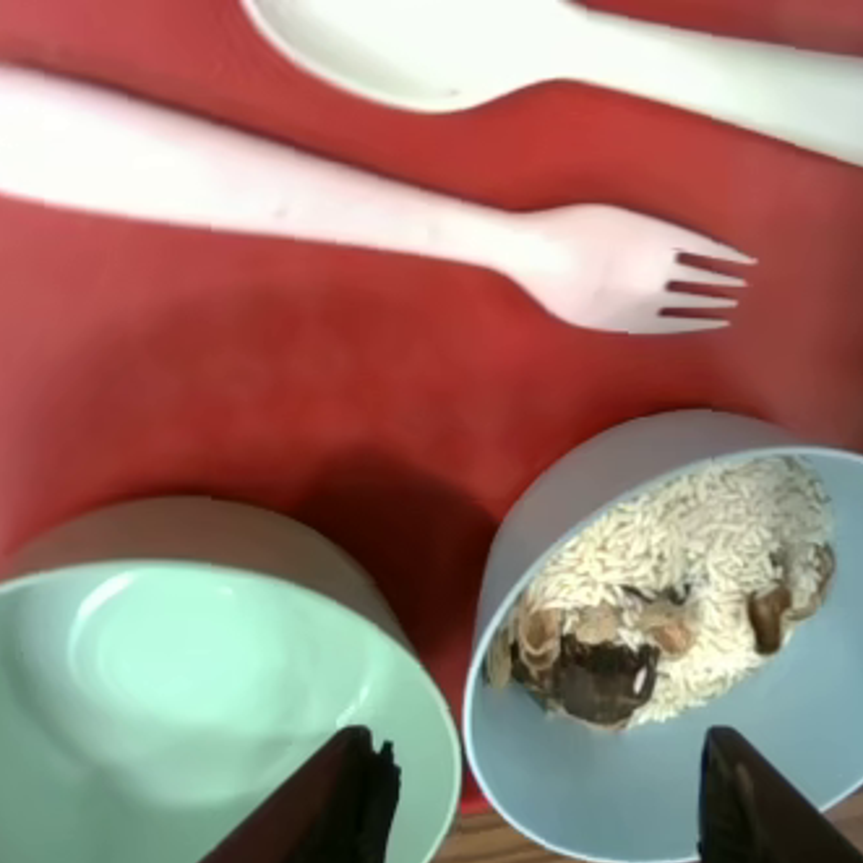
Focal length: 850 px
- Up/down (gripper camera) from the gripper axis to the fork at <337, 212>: up
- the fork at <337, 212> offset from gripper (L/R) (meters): 0.040 left
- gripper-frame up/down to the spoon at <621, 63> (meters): 0.071 up
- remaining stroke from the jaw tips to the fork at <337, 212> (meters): 0.100
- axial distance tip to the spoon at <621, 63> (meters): 0.106
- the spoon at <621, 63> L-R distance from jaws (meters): 0.015 right
